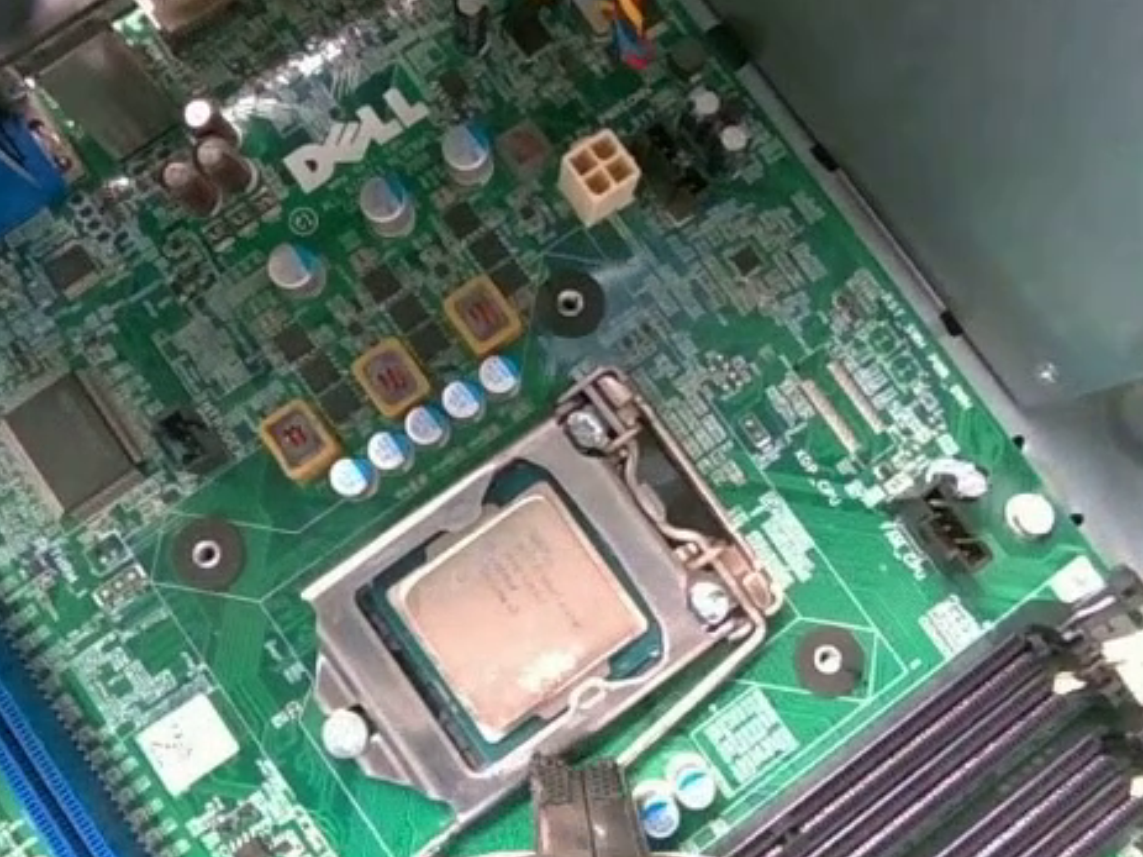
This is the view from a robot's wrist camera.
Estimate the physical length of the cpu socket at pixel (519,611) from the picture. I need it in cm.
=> 6.8 cm
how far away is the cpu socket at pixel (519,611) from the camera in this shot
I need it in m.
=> 0.159 m
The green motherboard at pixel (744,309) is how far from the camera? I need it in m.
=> 0.172 m
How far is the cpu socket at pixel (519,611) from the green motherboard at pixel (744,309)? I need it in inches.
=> 2.6 in
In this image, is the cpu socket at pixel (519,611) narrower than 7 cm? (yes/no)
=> yes
